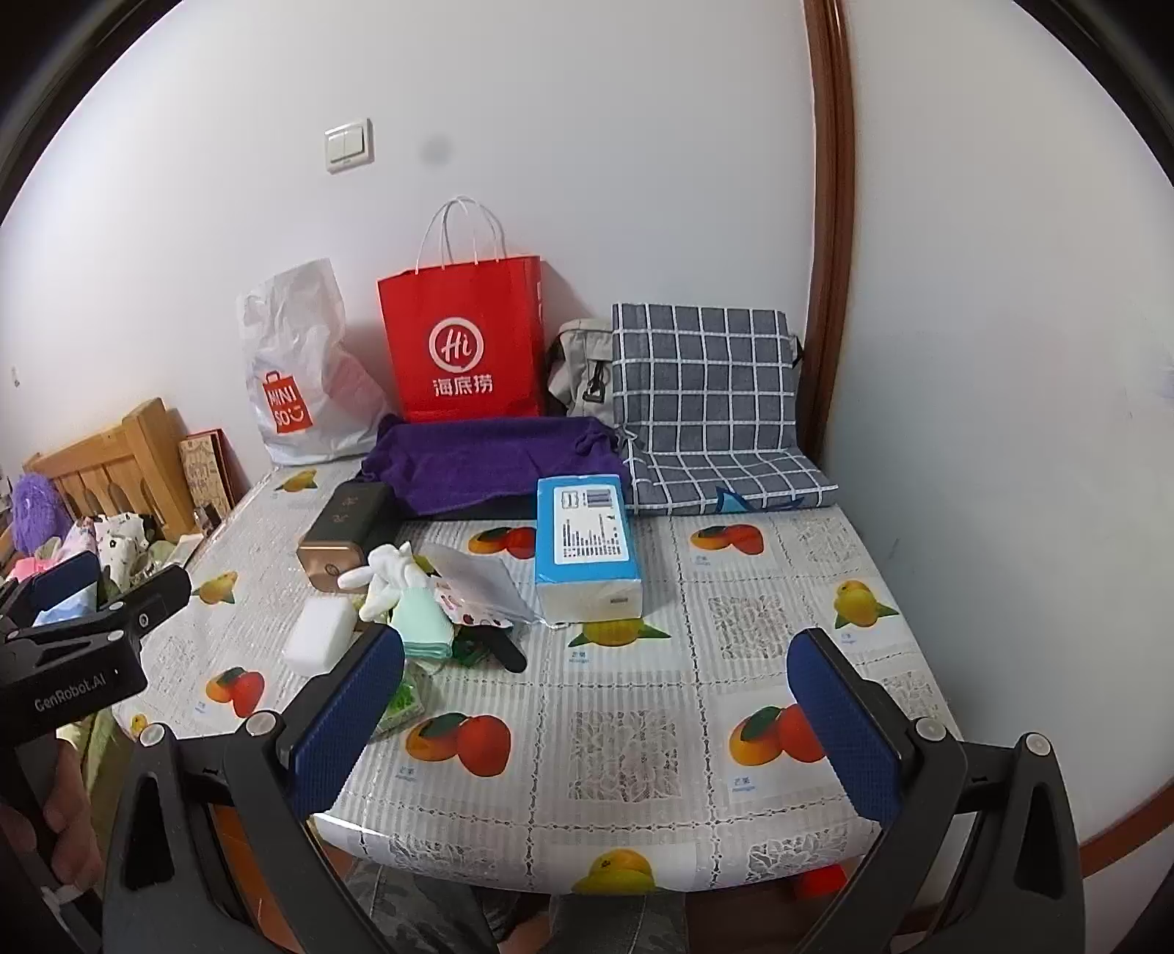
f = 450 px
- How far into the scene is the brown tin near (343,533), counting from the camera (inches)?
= 16.2
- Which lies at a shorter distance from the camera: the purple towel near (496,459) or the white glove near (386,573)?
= white glove
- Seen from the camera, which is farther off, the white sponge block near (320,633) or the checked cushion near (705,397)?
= checked cushion
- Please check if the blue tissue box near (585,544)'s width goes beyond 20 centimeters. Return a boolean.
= false
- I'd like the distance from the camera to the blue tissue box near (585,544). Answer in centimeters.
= 40.4
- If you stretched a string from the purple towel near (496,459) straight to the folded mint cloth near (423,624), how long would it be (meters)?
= 0.344
